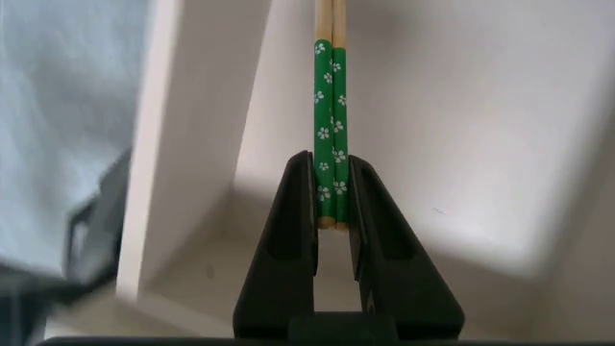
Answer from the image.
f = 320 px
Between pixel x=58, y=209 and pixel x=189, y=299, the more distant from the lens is pixel x=58, y=209.
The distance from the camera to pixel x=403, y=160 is 305 millimeters.
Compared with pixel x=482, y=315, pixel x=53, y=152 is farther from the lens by 574 millimeters.
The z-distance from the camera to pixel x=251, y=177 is 335 millimeters.
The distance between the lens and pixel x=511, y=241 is 298 millimeters.
